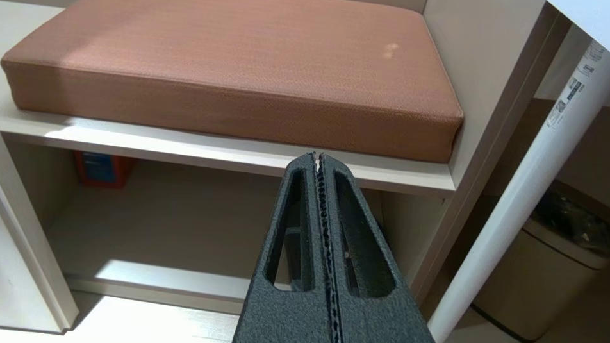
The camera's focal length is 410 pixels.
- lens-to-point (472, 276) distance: 610 millimetres
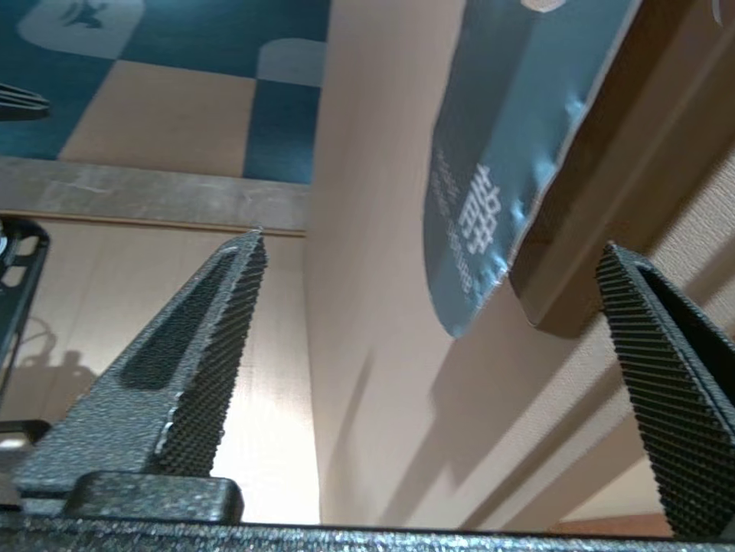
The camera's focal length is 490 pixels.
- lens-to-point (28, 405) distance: 1007 millimetres
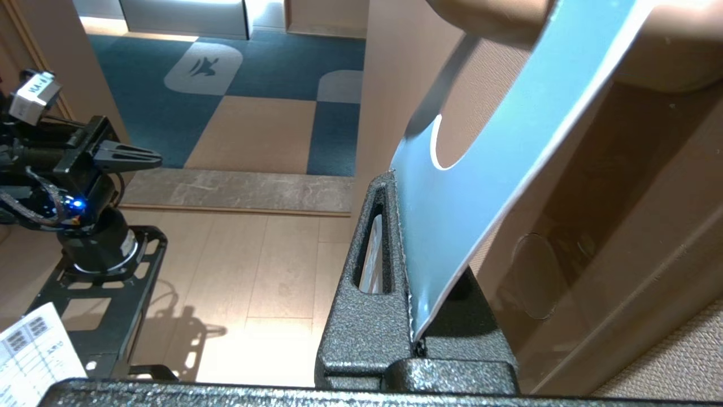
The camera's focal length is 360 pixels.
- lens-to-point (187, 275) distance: 1194 millimetres
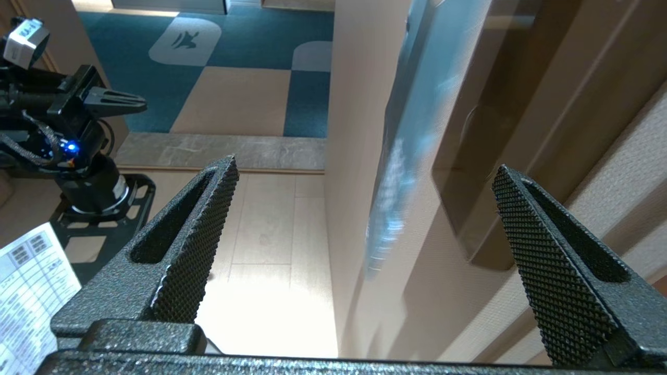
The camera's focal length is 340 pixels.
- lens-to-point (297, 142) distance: 1545 millimetres
